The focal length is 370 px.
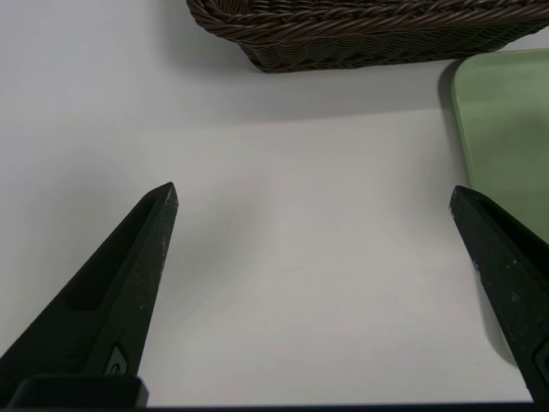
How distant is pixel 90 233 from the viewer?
0.311m

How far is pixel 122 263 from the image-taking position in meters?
0.085

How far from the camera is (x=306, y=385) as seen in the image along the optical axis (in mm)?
268

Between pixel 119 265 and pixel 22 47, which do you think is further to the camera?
pixel 22 47

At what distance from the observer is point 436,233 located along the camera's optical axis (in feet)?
0.959

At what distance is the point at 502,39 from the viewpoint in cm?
29.0

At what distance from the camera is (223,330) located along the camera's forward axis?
0.927 feet

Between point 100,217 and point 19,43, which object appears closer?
point 100,217

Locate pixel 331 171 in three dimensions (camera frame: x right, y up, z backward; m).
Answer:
(0.049, 0.029, -0.312)

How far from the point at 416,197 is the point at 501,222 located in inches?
8.22

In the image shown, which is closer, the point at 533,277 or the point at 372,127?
the point at 533,277

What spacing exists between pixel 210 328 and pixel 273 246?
7.9 cm

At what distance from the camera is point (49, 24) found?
0.373 m

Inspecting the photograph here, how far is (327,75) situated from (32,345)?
32.2 centimetres

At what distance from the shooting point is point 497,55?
0.321 meters

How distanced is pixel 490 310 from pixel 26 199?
391mm

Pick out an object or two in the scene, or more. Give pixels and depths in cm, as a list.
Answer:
- dark basket (380, 34): 24.8 cm

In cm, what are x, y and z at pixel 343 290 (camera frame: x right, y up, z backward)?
(5.4, -6.6, -28.5)
